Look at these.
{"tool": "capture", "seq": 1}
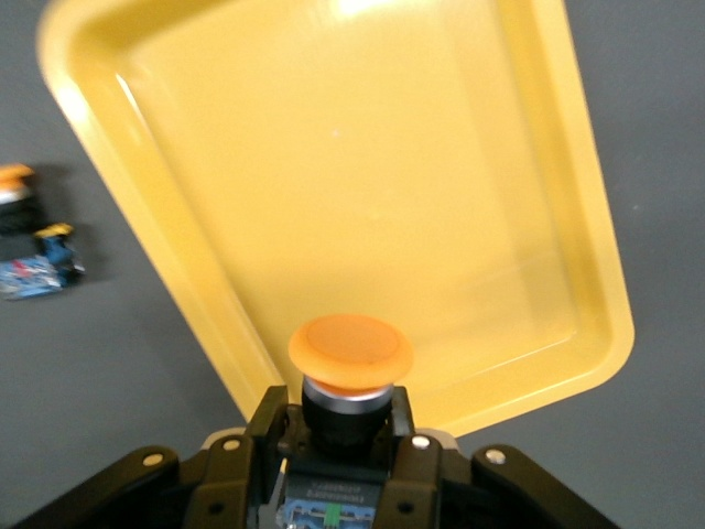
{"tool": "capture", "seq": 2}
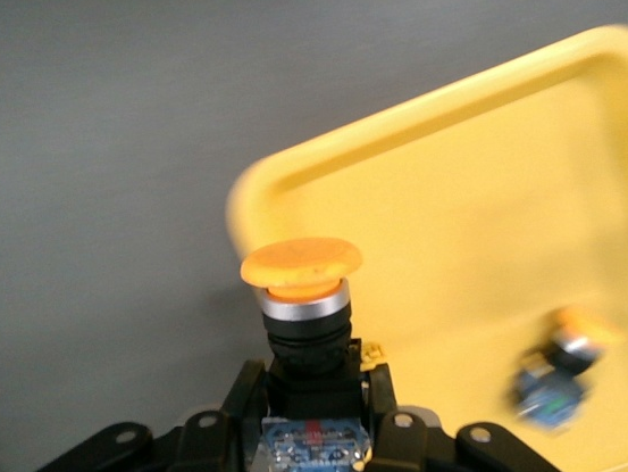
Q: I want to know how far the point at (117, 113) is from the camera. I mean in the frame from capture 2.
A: ~286 millimetres
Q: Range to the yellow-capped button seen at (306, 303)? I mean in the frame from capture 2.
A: ~130 millimetres
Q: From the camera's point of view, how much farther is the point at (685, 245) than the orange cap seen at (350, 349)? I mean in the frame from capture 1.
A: ~159 millimetres
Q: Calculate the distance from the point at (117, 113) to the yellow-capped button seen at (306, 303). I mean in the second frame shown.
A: ~221 millimetres
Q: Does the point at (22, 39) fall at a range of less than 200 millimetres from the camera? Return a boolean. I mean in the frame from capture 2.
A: False
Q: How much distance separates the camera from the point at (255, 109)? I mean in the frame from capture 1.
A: ~255 millimetres
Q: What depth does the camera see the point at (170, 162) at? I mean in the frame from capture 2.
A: ~290 millimetres
